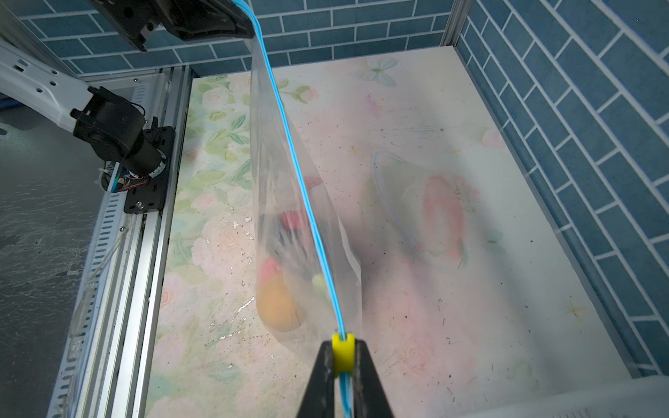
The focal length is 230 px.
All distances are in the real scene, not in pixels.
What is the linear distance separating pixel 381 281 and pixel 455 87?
0.492 metres

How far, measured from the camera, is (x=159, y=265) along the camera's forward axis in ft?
1.373

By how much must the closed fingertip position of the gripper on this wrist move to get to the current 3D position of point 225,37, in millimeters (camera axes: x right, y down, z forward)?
(-88, -182, 87)

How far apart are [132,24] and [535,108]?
622 millimetres

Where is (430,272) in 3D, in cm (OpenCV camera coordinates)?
(15.5, 8.7, 40.6)

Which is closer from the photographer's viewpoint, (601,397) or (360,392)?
(360,392)

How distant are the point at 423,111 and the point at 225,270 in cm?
53.0

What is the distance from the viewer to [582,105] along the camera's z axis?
1.272 feet

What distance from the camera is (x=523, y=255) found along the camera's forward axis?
0.417 metres

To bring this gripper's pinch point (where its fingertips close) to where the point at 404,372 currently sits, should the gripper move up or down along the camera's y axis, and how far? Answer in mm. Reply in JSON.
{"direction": "down", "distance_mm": 162}

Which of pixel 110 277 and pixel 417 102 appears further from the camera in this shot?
pixel 417 102

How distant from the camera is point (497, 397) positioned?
13.25 inches

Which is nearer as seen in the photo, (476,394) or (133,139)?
(476,394)

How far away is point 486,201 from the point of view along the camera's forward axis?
0.460 metres

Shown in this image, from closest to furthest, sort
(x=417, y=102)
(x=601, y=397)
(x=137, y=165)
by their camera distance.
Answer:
(x=601, y=397)
(x=137, y=165)
(x=417, y=102)

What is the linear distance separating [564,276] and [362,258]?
34.5 cm

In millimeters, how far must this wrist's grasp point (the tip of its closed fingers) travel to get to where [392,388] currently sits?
315

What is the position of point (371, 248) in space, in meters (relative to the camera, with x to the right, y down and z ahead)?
(0.055, 0.050, 0.424)

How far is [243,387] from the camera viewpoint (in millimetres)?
345

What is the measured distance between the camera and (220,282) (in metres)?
0.404

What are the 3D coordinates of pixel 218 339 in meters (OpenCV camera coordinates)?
(-0.191, 0.177, 0.370)

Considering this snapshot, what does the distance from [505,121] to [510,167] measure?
0.130 meters

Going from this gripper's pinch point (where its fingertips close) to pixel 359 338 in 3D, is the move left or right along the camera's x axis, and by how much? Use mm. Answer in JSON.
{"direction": "right", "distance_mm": 30}

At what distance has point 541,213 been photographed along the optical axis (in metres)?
0.449

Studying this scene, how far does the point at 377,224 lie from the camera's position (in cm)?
44.2

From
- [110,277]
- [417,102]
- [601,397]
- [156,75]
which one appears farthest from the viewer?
[156,75]

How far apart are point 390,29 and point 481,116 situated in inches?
13.15
